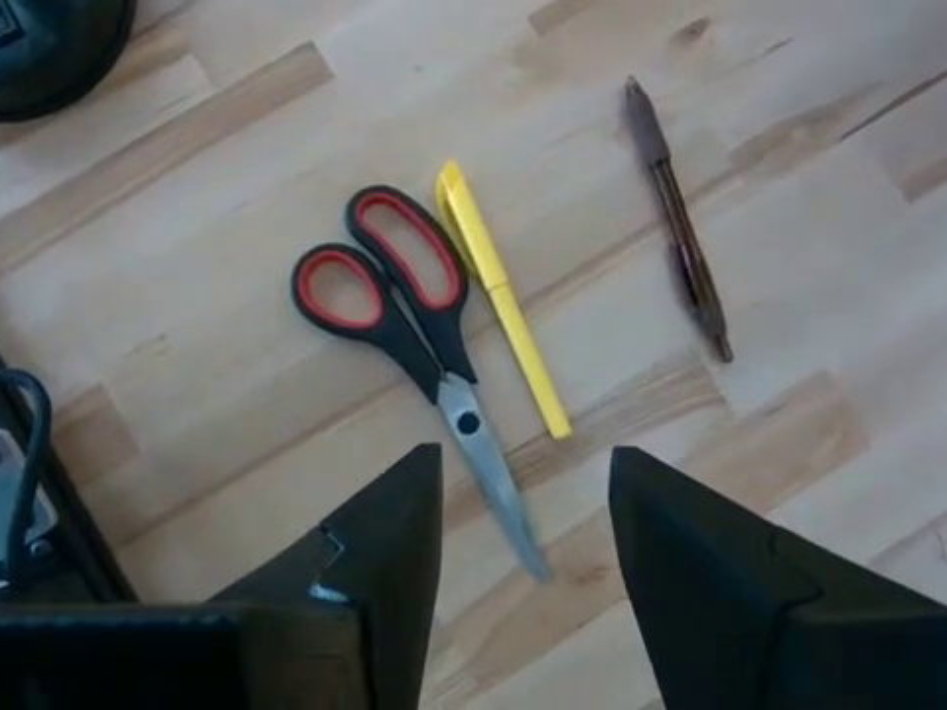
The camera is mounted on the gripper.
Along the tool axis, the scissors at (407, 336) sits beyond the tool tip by 17.9 cm.
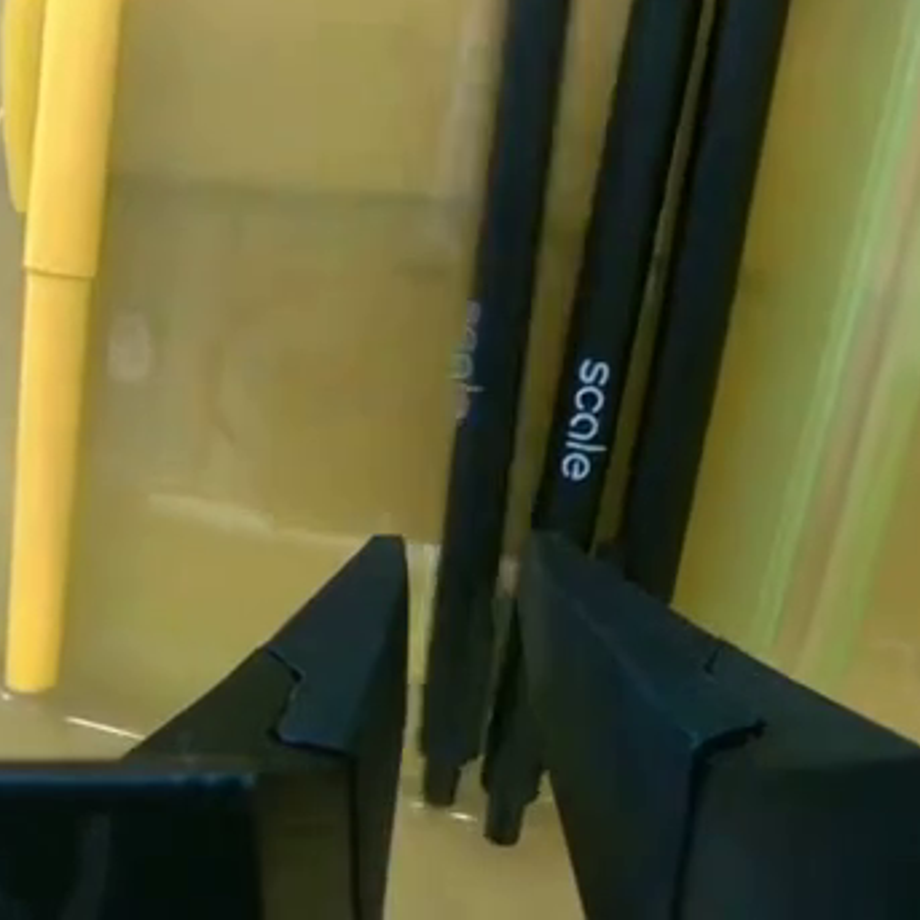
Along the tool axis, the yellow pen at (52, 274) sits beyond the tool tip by 4.9 cm.
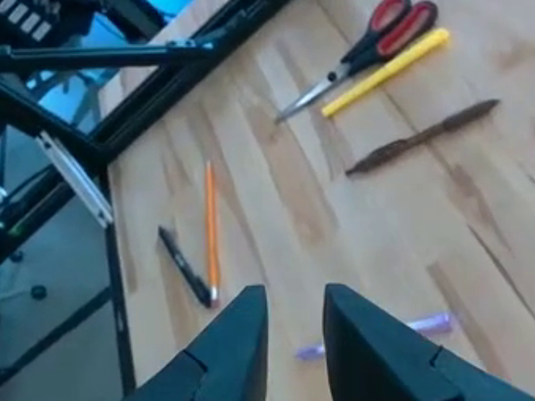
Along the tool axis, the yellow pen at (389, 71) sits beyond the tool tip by 41.4 cm.
